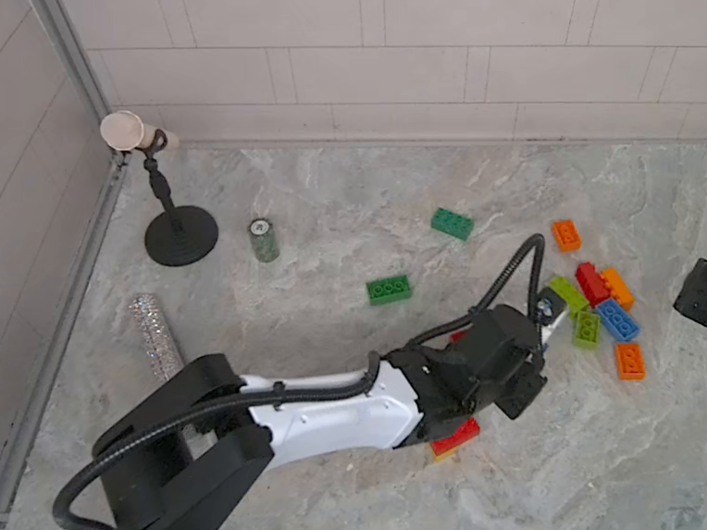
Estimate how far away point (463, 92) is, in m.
1.16
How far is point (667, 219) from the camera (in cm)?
111.0
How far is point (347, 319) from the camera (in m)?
0.98
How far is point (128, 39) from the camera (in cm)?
107.7
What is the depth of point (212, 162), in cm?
118.2
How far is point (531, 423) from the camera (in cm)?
89.4
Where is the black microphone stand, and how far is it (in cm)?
(183, 237), 106.6 cm
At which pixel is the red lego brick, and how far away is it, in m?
(598, 291), 0.988 m
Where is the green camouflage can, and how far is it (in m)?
(262, 231), 1.008 m
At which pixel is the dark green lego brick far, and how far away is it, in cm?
(443, 220), 108.7 cm
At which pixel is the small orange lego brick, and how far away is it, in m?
(567, 240), 1.063 m
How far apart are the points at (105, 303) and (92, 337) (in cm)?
5.4
